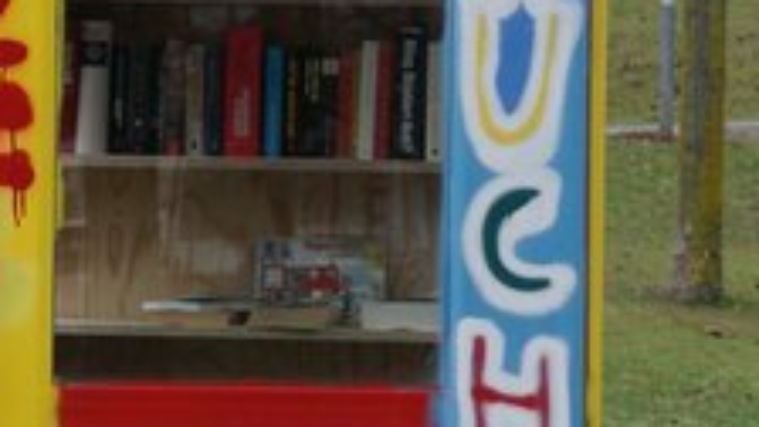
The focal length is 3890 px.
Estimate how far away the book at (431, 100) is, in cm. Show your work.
Edge pixels: (435, 39), (431, 162)
True size ≈ 22.2 cm
Size in the image = sqrt((435 - 431)^2 + (162 - 39)^2) = 123 px
Distance from the camera = focal length * true size / size in the image = 3890 * 22.2 / 123 = 702.1 cm
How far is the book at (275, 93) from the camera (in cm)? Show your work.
Edge pixels: (276, 44), (272, 157)
True size ≈ 21.0 cm
Size in the image = sqrt((276 - 272)^2 + (157 - 44)^2) = 113 px
Distance from the camera = focal length * true size / size in the image = 3890 * 21.0 / 113 = 722.9 cm
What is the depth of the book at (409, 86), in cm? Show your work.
Edge pixels: (412, 28), (408, 160)
True size ≈ 23.8 cm
Size in the image = sqrt((412 - 408)^2 + (160 - 28)^2) = 132 px
Distance from the camera = focal length * true size / size in the image = 3890 * 23.8 / 132 = 701.4 cm
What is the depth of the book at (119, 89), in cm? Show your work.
Edge pixels: (120, 37), (120, 154)
True size ≈ 21.4 cm
Size in the image = 154 - 37 = 117 px
Distance from the camera = focal length * true size / size in the image = 3890 * 21.4 / 117 = 711.5 cm
